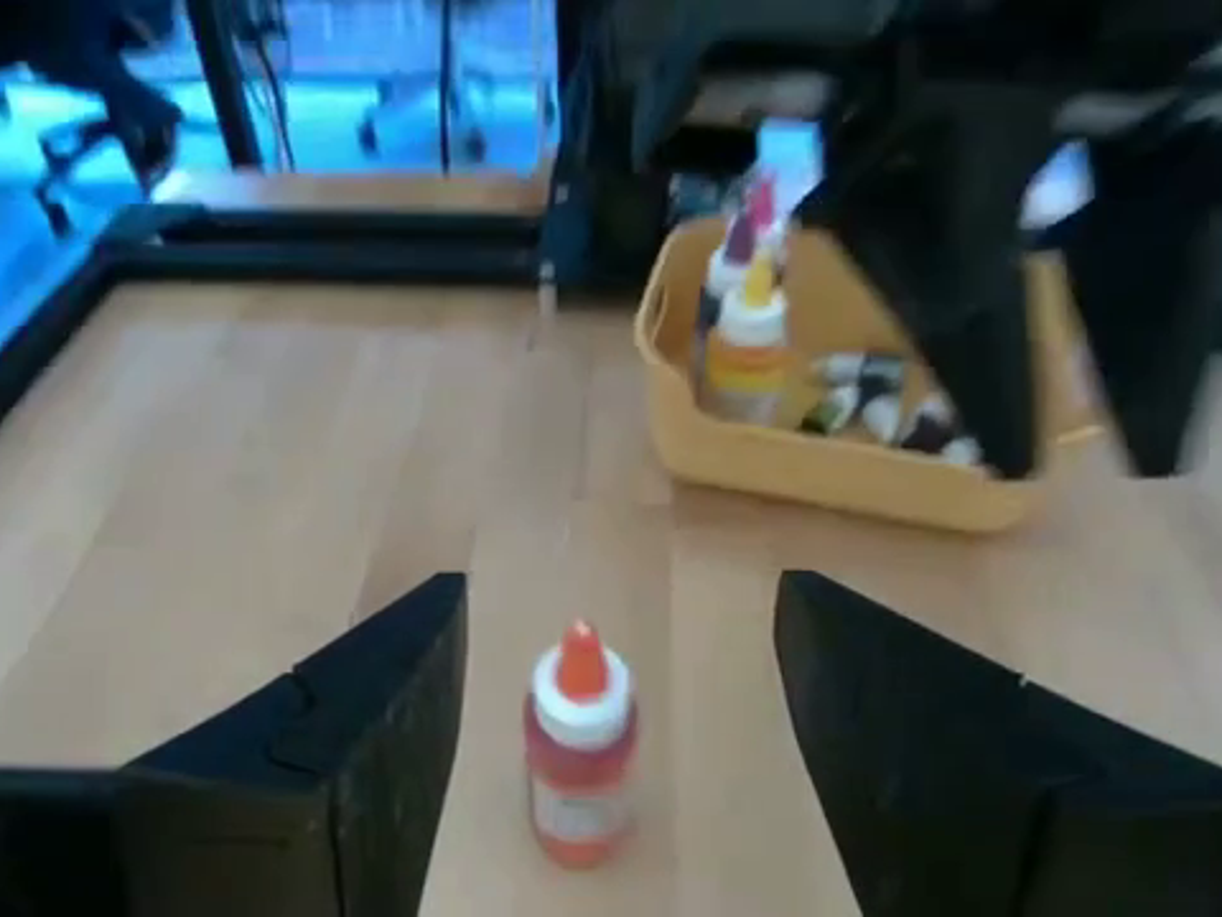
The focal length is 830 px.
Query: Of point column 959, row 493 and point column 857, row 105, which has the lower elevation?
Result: Point column 959, row 493.
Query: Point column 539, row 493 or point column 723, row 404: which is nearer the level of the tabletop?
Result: Point column 539, row 493.
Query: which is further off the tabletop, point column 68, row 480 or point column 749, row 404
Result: Point column 749, row 404.
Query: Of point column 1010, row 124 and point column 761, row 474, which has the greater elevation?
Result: Point column 1010, row 124.
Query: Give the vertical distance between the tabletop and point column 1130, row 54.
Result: Approx. 9.4 inches.
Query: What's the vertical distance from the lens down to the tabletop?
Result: Approx. 11.9 inches.
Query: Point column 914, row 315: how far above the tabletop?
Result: Approx. 7.4 inches.
